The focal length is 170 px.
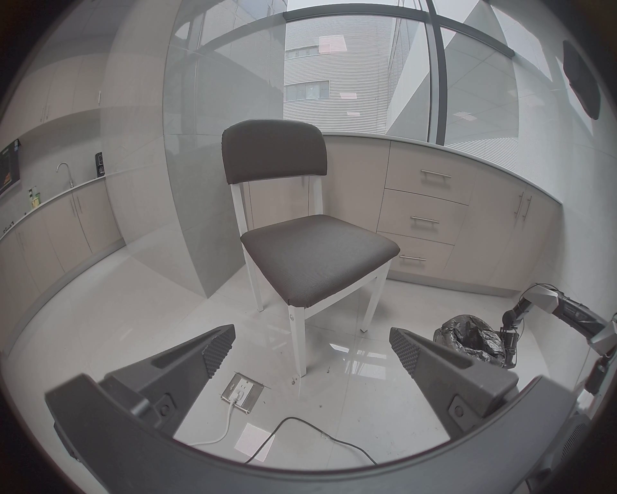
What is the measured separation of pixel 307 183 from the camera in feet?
2.731

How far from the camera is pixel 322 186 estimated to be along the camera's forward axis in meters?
0.817

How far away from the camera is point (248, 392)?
1.465ft

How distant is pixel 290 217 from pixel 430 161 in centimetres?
77.5

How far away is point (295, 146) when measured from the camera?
52.7cm

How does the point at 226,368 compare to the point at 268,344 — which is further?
the point at 268,344

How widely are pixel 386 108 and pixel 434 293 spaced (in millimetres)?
1309

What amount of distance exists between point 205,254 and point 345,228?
26.85 inches

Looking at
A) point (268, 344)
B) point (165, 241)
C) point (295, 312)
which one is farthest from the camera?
point (165, 241)

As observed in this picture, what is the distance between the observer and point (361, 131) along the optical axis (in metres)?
1.057

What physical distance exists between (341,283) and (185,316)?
2.718ft

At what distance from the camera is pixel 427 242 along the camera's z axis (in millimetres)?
775

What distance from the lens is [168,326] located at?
0.621m

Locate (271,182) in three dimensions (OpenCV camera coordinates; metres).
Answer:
(-0.208, -0.363, 0.890)

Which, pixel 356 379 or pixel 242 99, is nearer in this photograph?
pixel 356 379

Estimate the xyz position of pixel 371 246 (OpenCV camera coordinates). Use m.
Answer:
(0.175, -0.002, 0.446)

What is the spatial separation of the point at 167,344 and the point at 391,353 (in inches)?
38.68

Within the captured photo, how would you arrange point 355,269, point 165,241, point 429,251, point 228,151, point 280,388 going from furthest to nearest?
point 429,251 → point 165,241 → point 280,388 → point 228,151 → point 355,269

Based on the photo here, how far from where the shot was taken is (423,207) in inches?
27.76

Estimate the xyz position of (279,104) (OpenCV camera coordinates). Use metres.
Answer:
(-0.231, -1.137, 1.063)

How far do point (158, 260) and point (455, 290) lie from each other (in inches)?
77.35

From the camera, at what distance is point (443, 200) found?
65.4 cm

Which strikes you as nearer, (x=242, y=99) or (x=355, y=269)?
(x=355, y=269)
